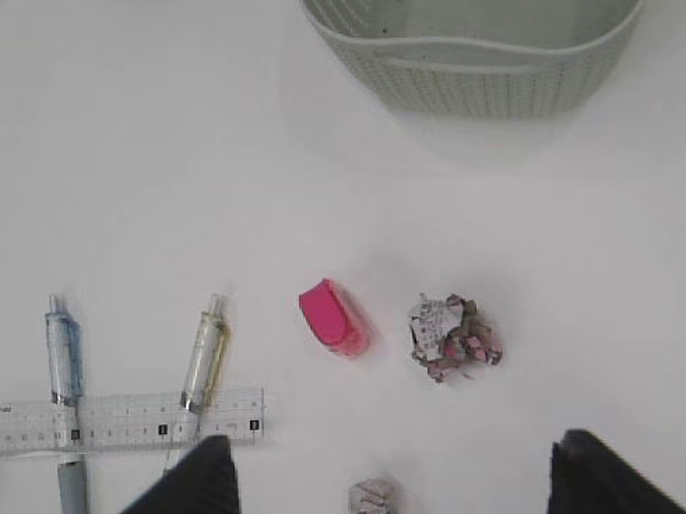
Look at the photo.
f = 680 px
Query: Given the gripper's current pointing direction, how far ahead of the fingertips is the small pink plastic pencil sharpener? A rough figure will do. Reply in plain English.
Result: 19 centimetres along the approach axis.
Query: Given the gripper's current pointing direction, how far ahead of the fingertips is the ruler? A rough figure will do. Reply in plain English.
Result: 21 centimetres along the approach axis.
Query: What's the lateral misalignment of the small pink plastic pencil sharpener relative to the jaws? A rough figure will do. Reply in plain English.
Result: 2 centimetres left to line up with the small pink plastic pencil sharpener.
